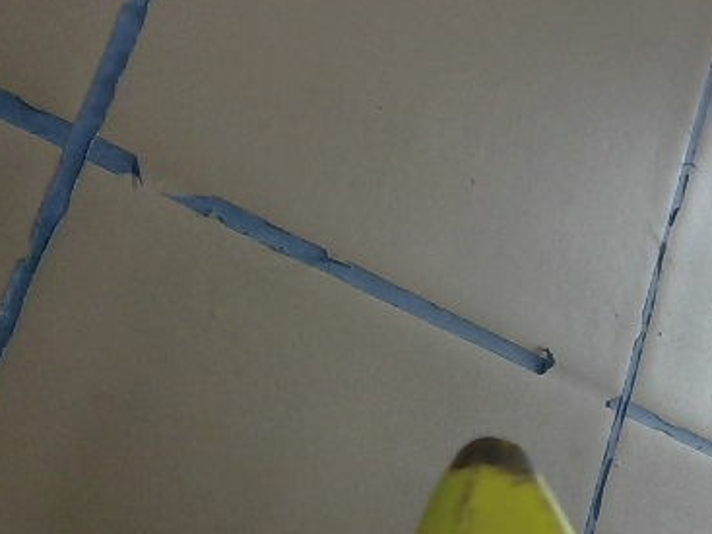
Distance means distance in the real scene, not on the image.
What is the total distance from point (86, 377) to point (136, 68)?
0.395 feet

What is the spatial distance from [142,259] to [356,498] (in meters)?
0.166

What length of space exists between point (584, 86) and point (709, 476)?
325 millimetres

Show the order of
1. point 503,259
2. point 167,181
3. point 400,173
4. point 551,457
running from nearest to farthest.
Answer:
point 167,181 < point 400,173 < point 503,259 < point 551,457

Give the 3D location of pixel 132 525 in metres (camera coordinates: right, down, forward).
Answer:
(-0.089, 0.104, 0.370)

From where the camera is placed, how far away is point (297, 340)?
16.32 inches

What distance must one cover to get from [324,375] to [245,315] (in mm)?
54

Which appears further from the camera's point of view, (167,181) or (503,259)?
(503,259)

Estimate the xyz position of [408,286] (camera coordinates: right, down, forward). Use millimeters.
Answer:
(27, 10, 455)

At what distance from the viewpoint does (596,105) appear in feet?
1.778

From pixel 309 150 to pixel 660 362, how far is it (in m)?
0.329

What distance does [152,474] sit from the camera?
0.373 metres

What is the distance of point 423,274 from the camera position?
0.461 metres

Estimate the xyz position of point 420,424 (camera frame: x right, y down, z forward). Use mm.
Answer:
(33, 82, 469)

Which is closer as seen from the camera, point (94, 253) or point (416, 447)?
point (94, 253)

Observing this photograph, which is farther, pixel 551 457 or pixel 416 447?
pixel 551 457

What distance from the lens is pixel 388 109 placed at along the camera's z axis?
1.436 ft

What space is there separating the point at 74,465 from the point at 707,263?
1.541ft

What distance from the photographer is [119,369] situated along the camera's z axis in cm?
36.0

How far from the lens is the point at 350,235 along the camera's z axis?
428mm

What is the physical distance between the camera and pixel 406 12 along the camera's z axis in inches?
17.27

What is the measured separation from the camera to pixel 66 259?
34.4 cm

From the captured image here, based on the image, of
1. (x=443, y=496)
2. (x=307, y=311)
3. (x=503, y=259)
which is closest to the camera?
(x=443, y=496)
